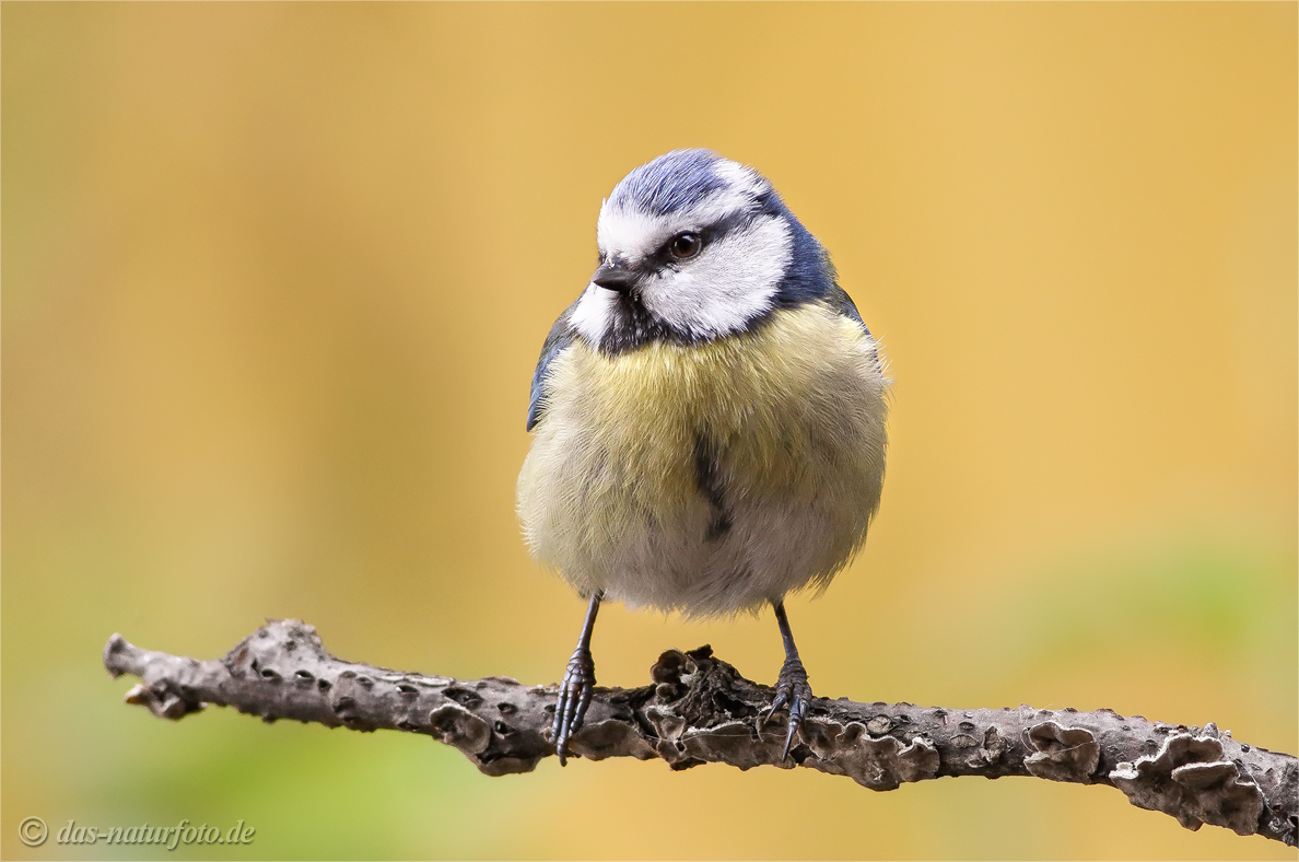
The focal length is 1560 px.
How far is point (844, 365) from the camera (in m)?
0.22
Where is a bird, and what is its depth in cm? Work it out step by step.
Pixel: (704, 419)
Edges: (564, 763), (725, 159)
Size in the image = √((725 - 564)² + (763 - 159)²) = 625 px
Actual size ≈ 8.7 cm
Depth = focal length × actual size / size in the image = 1560 × 8.7 / 625 = 21.7 cm
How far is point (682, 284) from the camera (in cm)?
21.6
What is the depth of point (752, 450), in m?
0.21
